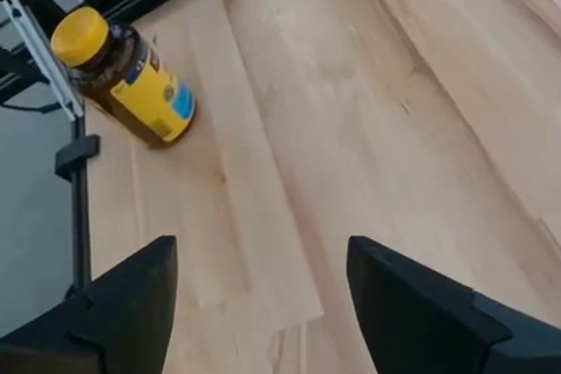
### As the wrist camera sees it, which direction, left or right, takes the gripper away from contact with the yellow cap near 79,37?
right

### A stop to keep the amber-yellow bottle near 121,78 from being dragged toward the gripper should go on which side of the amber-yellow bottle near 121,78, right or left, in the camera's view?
right

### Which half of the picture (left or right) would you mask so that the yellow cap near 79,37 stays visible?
right

